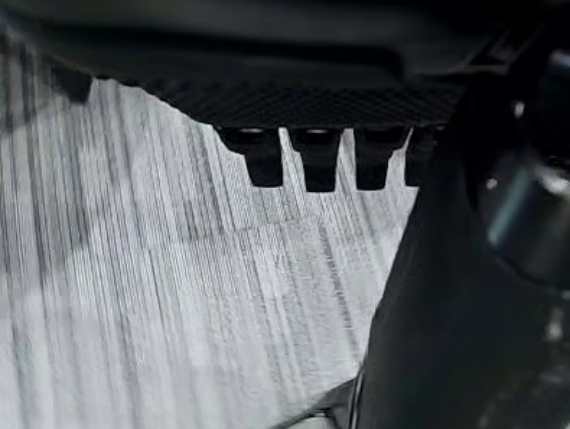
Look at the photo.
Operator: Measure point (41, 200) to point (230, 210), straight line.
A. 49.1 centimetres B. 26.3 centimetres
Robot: B
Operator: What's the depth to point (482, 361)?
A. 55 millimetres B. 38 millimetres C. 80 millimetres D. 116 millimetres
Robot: A
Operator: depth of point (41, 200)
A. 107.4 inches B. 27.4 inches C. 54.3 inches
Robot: B
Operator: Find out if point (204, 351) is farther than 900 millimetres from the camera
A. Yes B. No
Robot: B
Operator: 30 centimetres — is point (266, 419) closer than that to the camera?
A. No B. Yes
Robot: A
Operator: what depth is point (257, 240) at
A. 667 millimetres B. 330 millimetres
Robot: A
